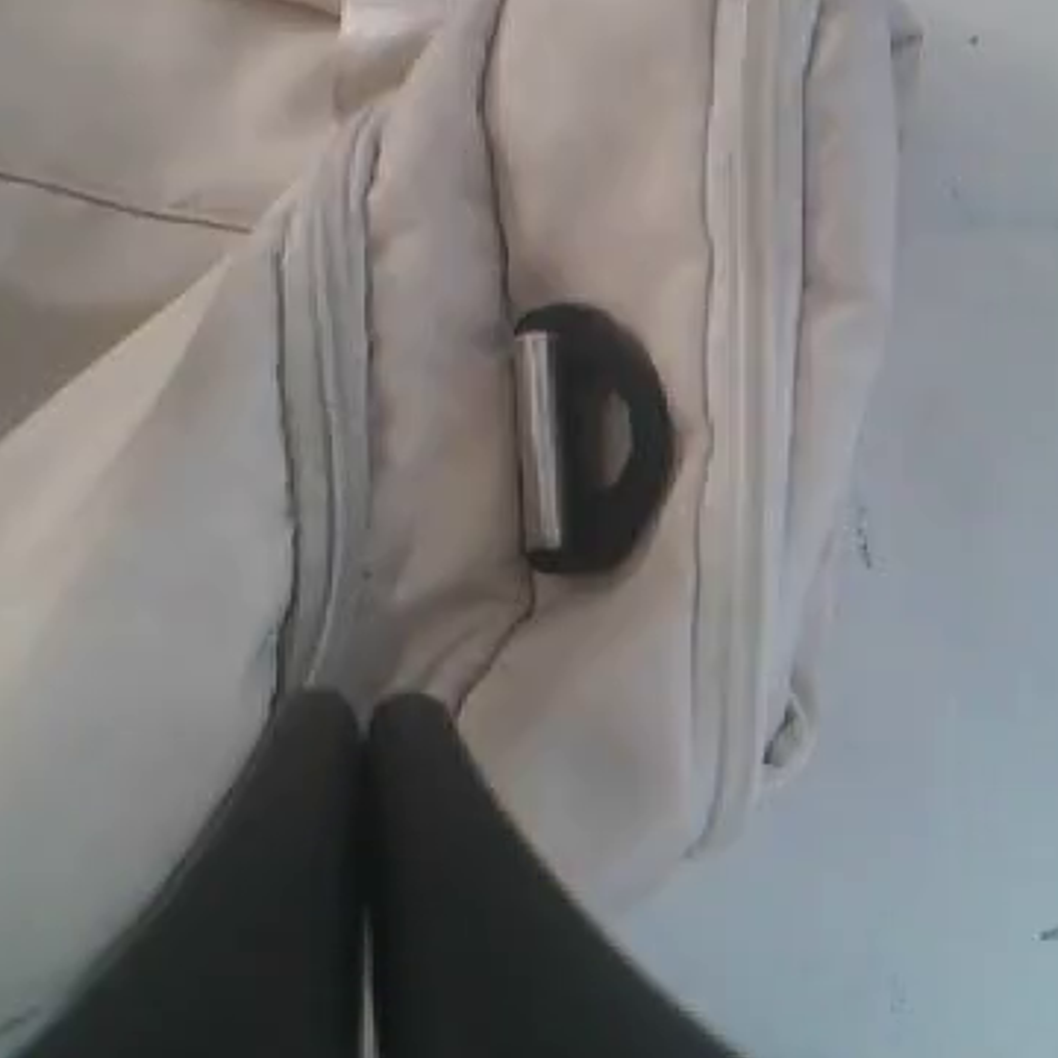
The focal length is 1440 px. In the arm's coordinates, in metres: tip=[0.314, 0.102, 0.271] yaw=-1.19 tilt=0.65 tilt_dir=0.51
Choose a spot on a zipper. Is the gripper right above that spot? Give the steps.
Zipper: pixel (750, 174)
Spot straight below the gripper: (430, 842)
Offset right in the image: about 0.055 m
Offset up in the image: about 0.103 m
Image right, in the arm's axes = (cos(yaw), sin(yaw)) = (cos(-1.19), sin(-1.19)) = (0.372, -0.928)
Image up, in the arm's axes = (-sin(yaw), cos(yaw)) = (0.928, 0.372)
Move = offset right * image right + offset up * image up = 0.055 * (0.372, -0.928) + 0.103 * (0.928, 0.372) = (0.116, -0.013) m
New position = tip + move = (0.314, 0.102) + (0.116, -0.013) = (0.430, 0.089) m
Length of the move = sqrt(0.116^2 + (-0.013)^2) = 0.117 m
Lined up (within 0.02 m)? 0.117 >= 0.02, so no
